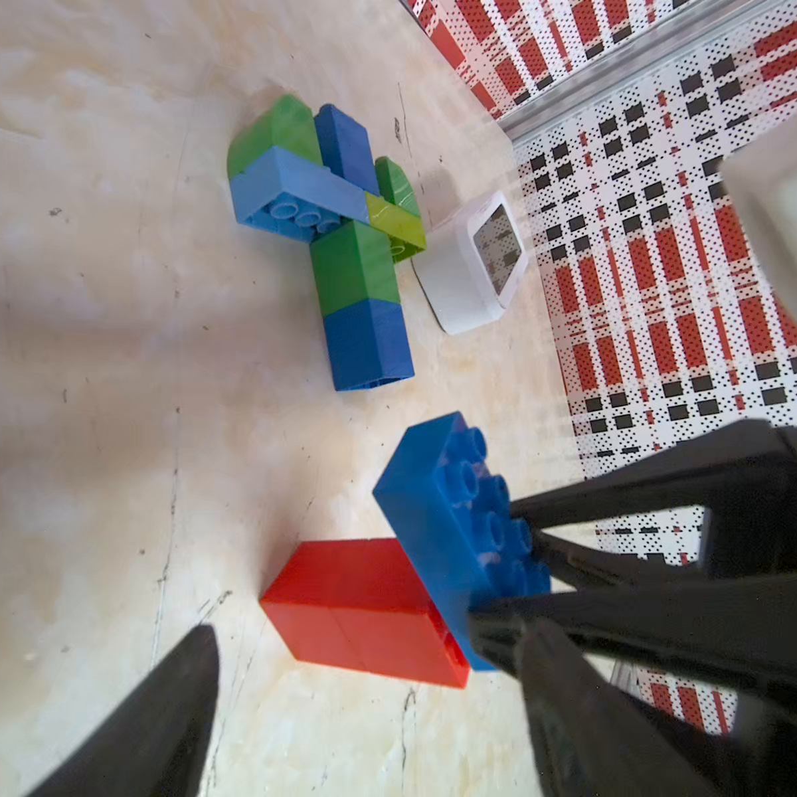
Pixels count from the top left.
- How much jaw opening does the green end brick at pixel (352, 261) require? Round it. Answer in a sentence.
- The width across the green end brick at pixel (352, 261) works out to 4 cm.
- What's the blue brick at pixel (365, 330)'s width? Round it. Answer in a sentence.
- The real width of the blue brick at pixel (365, 330) is roughly 4 cm.
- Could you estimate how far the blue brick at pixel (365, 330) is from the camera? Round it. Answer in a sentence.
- In this image, the depth of the blue brick at pixel (365, 330) is roughly 22 cm.
